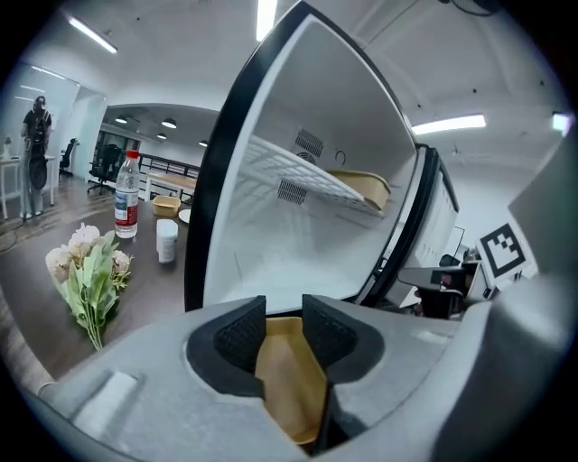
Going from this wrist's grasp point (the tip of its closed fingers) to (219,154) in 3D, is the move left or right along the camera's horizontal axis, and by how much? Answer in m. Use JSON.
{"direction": "left", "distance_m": 0.061}

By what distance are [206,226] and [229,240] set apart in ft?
0.785

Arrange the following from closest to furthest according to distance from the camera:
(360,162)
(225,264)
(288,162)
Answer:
(288,162) → (225,264) → (360,162)

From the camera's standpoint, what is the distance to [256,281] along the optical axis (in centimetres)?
24.7

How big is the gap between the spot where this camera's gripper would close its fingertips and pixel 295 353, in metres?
0.168

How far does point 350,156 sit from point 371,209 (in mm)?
236

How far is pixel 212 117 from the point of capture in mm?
2372

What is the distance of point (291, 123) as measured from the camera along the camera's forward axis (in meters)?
0.298

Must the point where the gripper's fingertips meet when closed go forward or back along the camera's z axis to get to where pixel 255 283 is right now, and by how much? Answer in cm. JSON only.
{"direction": "forward", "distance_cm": 13.0}

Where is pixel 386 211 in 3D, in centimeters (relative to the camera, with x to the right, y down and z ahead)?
(26.5, -4.5, 31.1)

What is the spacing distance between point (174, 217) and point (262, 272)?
19.17 inches

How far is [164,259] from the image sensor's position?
0.249m

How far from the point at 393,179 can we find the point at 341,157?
0.587 feet

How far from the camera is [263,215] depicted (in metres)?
0.360

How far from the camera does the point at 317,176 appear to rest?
195mm

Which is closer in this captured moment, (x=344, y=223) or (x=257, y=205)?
(x=257, y=205)

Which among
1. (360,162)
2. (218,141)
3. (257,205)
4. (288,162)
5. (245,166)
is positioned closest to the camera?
(218,141)

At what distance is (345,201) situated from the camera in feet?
1.101

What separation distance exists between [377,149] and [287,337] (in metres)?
0.509

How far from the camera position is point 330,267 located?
42.8 centimetres

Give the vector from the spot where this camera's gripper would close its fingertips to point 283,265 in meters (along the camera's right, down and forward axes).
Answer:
(-0.016, 0.043, 0.233)

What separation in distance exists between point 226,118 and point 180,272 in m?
0.312

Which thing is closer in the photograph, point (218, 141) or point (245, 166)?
point (218, 141)

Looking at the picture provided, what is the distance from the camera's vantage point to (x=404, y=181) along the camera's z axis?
277mm

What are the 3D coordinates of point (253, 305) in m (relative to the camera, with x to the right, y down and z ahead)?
(-0.024, 0.057, 0.091)

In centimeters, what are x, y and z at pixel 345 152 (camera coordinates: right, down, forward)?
(19.7, -25.6, 39.9)

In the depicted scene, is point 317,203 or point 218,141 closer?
point 218,141
